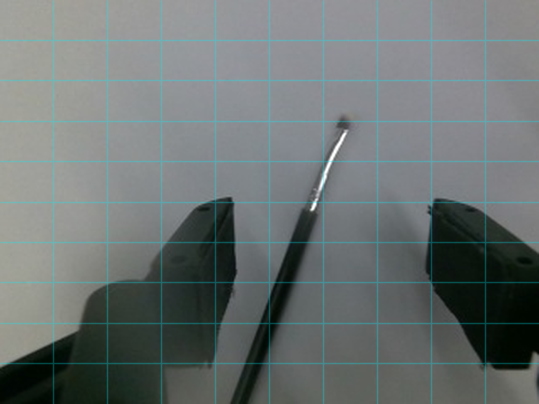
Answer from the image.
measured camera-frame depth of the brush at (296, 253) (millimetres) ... 125
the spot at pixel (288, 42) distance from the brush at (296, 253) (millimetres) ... 75
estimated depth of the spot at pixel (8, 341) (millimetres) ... 145
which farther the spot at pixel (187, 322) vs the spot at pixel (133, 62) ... spot at pixel (133, 62)
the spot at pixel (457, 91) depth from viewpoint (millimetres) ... 122
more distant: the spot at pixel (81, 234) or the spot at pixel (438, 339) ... spot at pixel (81, 234)
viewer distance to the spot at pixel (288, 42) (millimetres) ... 131
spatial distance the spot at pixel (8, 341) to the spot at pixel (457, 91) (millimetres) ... 188
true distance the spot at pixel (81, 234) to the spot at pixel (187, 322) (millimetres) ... 91
